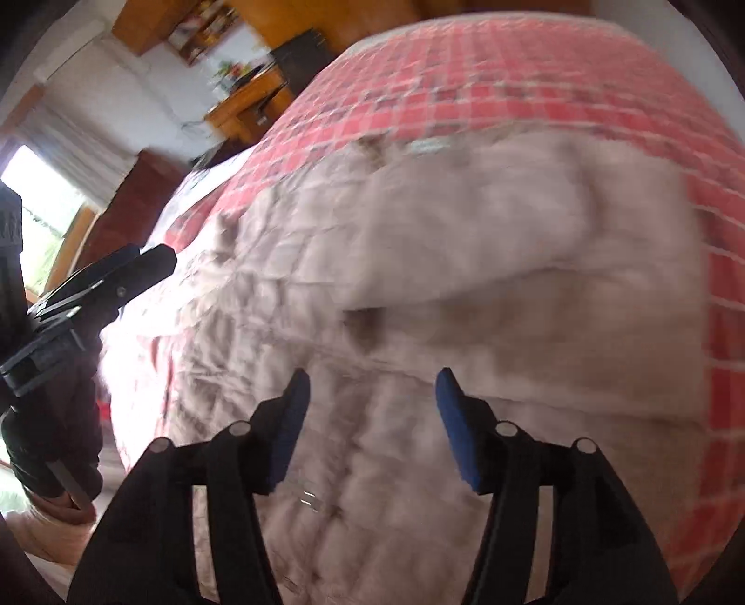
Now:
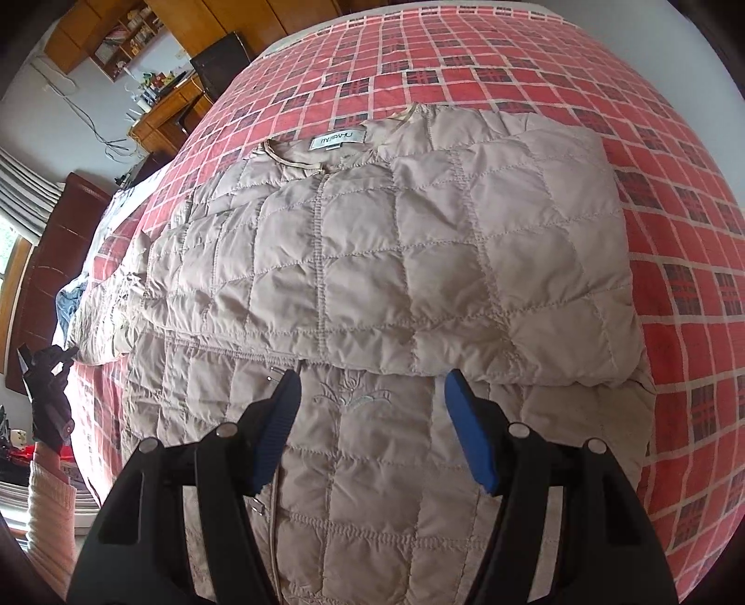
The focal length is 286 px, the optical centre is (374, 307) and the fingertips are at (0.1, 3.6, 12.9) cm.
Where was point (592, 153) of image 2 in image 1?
[674, 188]
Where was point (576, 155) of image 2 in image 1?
[663, 191]
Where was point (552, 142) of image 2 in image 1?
[643, 175]
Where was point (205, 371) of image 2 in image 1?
[282, 360]
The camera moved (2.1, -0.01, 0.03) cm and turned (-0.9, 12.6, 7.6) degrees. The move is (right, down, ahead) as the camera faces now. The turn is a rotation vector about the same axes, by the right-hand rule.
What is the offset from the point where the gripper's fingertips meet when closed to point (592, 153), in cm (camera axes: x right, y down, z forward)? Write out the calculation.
Same point in image 1: (674, 188)
Lens distortion: too large to triangulate
Depth by eye ≈ 13.9 cm
Right of the camera ≈ 15.9 cm
Down from the camera ≈ -11.3 cm
Offset = (right, down, depth) − fingertips = (15.9, -11.3, 13.9) − (0.1, 3.6, 12.9) = (15.8, -14.9, 1.0) cm
Would the fingertips close on that exact spot? no
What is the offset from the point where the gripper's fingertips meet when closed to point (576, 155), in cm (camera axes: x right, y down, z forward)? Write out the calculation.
Same point in image 1: (663, 191)
Lens distortion: too large to triangulate
Depth by eye ≈ 14.5 cm
Right of the camera ≈ 14.5 cm
Down from the camera ≈ -11.0 cm
Offset = (right, down, depth) − fingertips = (14.5, -11.0, 14.5) − (0.1, 3.6, 12.9) = (14.4, -14.6, 1.6) cm
Would the fingertips close on that exact spot? no
